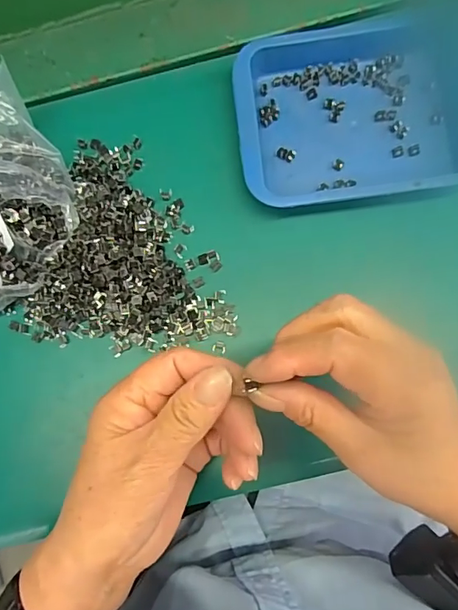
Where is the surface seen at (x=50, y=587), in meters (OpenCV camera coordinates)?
(-0.086, 0.135, 0.209)

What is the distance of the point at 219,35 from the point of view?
1.179 ft

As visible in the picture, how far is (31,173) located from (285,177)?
170 mm

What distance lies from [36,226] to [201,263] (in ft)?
0.371

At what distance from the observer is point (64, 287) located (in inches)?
12.58

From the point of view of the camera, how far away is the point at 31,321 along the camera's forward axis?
321 mm

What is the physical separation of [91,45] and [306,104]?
0.528 feet

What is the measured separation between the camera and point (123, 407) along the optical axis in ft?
0.710

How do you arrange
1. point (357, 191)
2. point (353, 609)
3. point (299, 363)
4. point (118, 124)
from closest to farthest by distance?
point (299, 363) < point (353, 609) < point (357, 191) < point (118, 124)

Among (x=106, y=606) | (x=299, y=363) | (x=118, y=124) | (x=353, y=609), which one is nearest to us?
(x=299, y=363)

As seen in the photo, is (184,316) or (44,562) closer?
(44,562)

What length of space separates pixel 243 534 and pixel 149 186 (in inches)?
11.38

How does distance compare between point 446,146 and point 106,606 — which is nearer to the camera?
point 106,606

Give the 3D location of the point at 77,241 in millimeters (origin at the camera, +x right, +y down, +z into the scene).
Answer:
(-104, -42, 322)

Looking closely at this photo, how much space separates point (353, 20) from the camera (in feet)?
1.191

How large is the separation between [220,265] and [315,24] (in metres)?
0.186

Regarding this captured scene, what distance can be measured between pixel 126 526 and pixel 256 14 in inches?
13.83

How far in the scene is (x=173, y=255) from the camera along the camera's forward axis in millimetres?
328

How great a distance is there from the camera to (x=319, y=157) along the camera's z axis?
342 mm

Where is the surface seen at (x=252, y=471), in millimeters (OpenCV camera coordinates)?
(11, 81, 223)

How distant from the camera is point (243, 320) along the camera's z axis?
0.324 meters

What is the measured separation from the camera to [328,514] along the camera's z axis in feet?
1.387

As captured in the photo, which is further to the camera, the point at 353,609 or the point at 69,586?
the point at 353,609
